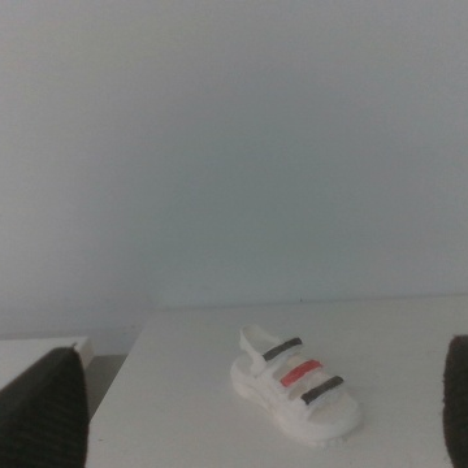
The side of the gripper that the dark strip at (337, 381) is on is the right.
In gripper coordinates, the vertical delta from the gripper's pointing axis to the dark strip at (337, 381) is 7.9 inches down.
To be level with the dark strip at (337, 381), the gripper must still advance 10.9 inches.
